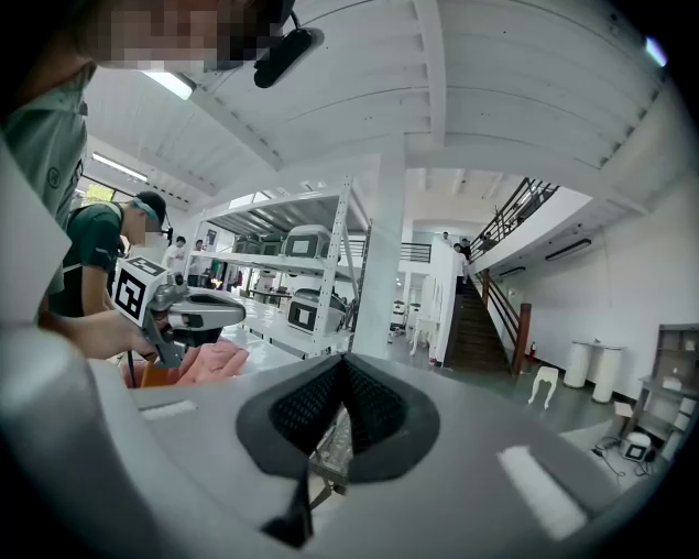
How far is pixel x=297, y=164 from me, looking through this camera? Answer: 180.5 centimeters
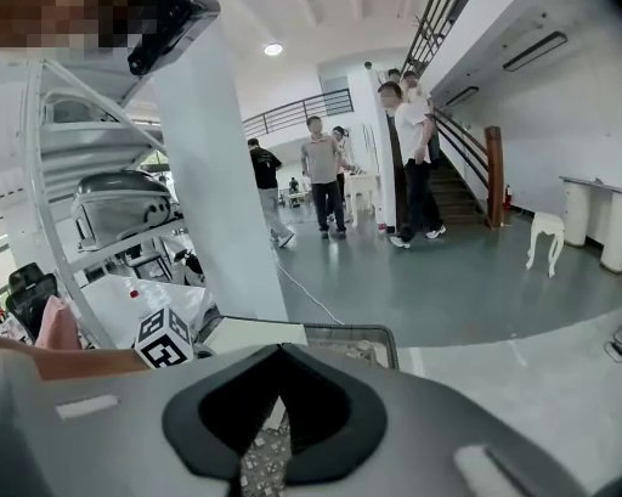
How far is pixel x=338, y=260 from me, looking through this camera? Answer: 180.0 centimeters
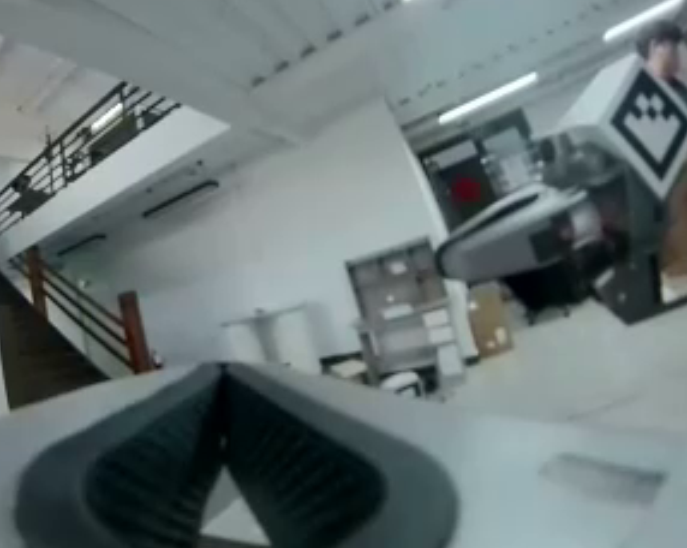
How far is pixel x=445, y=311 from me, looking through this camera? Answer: 308.0 centimeters
